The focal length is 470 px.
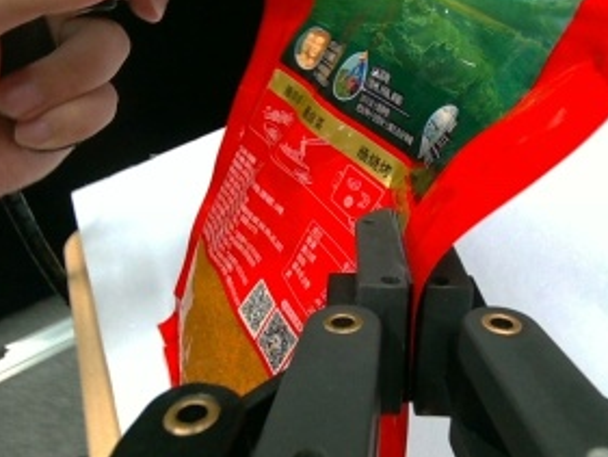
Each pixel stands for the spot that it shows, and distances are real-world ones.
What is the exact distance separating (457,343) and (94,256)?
26.5 centimetres

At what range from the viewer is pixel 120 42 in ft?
0.63

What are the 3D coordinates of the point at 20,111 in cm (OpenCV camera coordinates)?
(-10.0, -4.2, 17.9)

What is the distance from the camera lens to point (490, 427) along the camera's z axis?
2.55 inches

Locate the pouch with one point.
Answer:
(329, 176)

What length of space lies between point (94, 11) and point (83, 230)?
165 mm

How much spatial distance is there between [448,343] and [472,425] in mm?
14

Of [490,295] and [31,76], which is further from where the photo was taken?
[490,295]

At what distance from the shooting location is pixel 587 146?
254 mm

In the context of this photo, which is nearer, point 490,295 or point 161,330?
point 490,295

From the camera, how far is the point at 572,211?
8.67 inches

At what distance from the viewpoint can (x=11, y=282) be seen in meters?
1.27

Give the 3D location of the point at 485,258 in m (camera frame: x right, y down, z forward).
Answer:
(0.086, 0.014, 0.213)

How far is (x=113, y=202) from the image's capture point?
0.33 meters

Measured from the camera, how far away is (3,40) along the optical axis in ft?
0.56

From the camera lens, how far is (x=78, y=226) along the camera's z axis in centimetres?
32.4

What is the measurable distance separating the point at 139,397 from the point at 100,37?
0.15m

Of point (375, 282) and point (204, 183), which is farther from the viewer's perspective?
point (204, 183)
